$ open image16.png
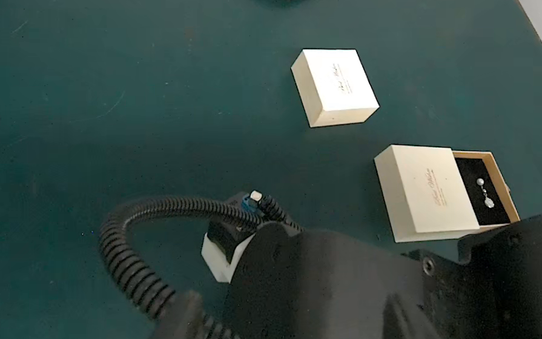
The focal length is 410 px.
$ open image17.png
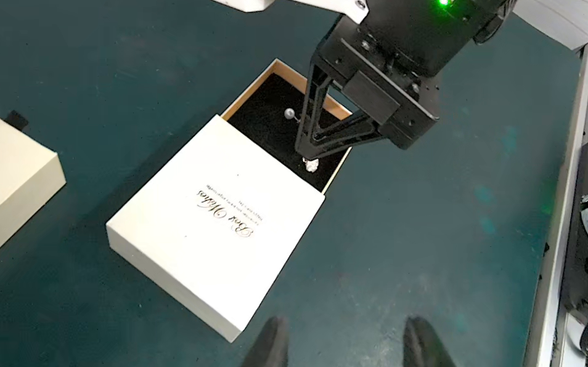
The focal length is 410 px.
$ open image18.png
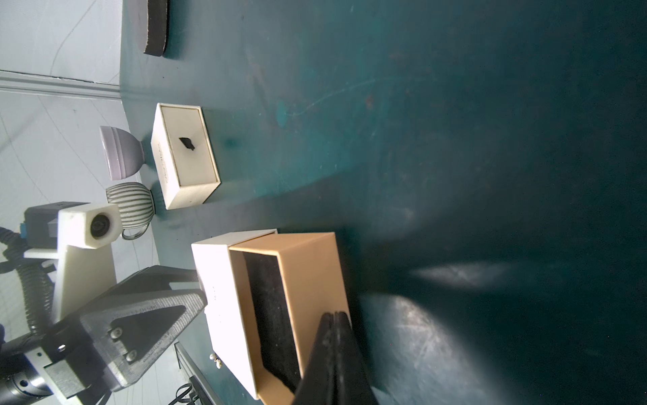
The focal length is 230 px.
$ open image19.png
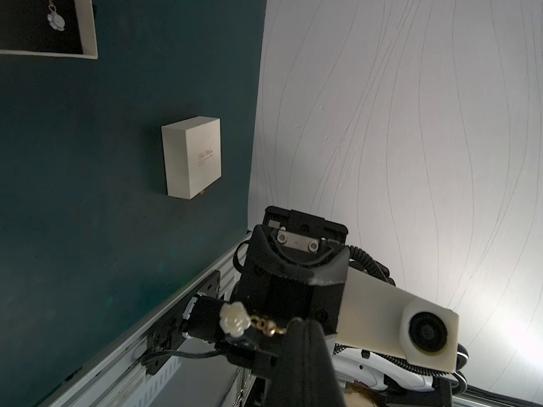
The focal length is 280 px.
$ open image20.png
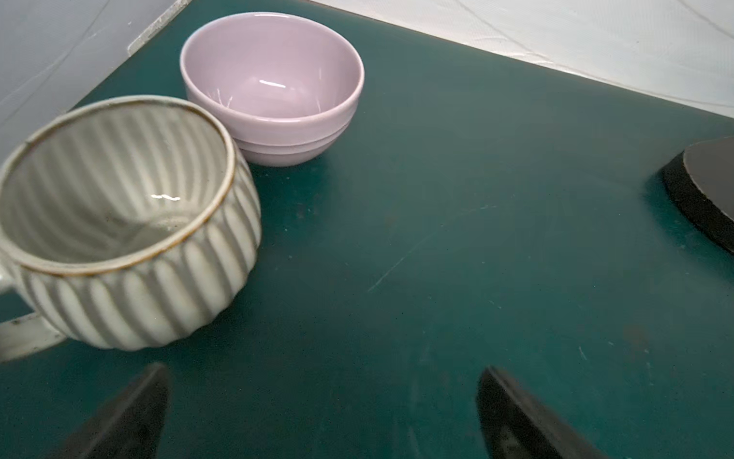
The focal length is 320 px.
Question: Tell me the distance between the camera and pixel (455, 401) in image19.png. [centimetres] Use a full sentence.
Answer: Judging by eye, pixel (455, 401) in image19.png is 64.6 centimeters from the camera.

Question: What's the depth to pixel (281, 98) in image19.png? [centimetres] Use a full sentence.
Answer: In camera coordinates, pixel (281, 98) in image19.png has a depth of 69.1 centimeters.

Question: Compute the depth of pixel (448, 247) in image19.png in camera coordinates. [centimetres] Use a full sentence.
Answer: Pixel (448, 247) in image19.png lies at roughly 64.6 centimeters from the camera.

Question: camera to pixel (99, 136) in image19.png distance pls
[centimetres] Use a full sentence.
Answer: The estimated depth of pixel (99, 136) in image19.png from the camera is 28.9 centimeters.

